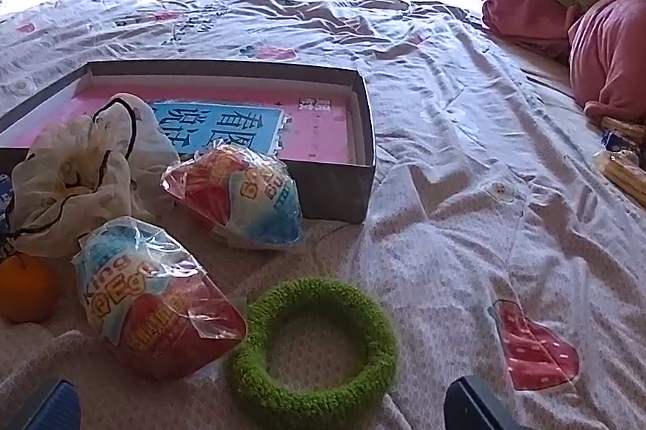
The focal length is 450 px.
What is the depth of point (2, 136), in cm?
33.2
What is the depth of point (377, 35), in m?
0.67
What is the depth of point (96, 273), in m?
0.17
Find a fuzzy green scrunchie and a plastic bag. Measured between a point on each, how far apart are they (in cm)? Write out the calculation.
Fuzzy green scrunchie: at (288, 412), depth ≈ 16.1 cm
Plastic bag: at (145, 293), depth ≈ 16.4 cm
Offset in the image plane ≈ 6.9 cm
Depth offset = 16.4 - 16.1 = 0.3 cm
Distance = √(offset in the image plane² + depth offset²) = √(6.9² + 0.3²) = 6.9 cm
